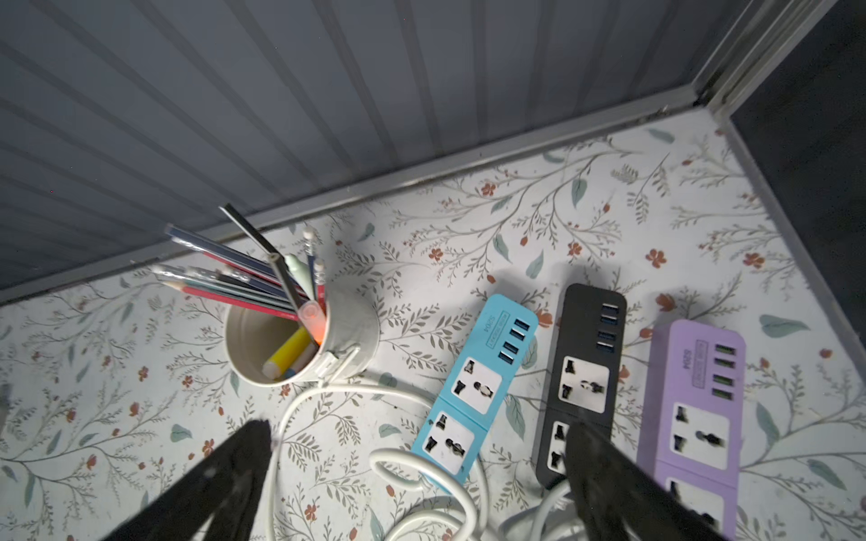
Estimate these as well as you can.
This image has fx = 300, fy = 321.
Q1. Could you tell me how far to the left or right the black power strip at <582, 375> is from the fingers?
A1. 13.3 centimeters to the right, more or less.

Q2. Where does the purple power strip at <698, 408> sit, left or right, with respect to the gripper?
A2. That's right.

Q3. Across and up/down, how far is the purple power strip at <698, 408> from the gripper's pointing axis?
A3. The gripper should go 20.6 centimeters to the right and 10.1 centimeters down.

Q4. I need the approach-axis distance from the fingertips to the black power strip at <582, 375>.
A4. Looks like 12.5 centimeters.

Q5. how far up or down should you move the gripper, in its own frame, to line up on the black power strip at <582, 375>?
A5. For the arm to point straight at the black power strip at <582, 375>, its up/down shift in the gripper's frame is 9.9 centimeters down.

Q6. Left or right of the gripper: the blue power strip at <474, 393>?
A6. Right!

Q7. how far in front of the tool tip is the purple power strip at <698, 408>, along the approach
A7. The purple power strip at <698, 408>: 9.6 centimeters.

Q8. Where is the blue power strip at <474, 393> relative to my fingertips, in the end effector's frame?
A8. The fingertips will meet the blue power strip at <474, 393> after a gripper-frame move of 4.5 centimeters to the right, 12.2 centimeters down and 12.7 centimeters forward.

